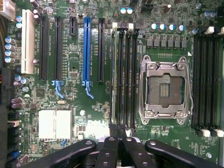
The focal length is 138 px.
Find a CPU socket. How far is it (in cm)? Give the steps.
Position in the image: (165, 90)
Endpoints: (165, 118), (166, 62)
Apparent size = √((166 − 165)² + (118 − 62)²) = 56 px
Actual size ≈ 8.3 cm
Depth = focal length × actual size ÷ apparent size = 138 × 8.3 ÷ 56 = 20.5 cm
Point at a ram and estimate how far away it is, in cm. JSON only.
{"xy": [113, 77], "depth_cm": 20.3}
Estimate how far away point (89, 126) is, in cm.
20.4
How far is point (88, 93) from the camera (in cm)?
19.5
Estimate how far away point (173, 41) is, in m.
0.20
